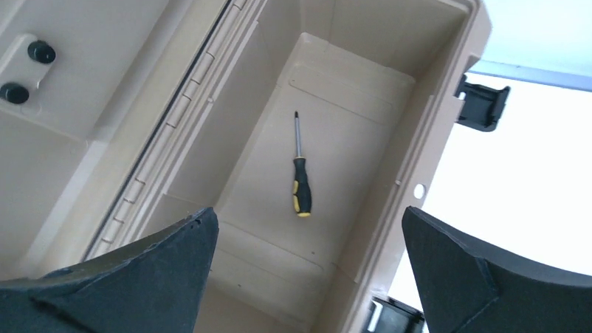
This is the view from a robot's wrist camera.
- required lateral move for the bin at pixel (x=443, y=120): right
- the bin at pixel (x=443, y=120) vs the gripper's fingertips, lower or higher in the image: higher
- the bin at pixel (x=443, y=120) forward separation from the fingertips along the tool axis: 6.1 in
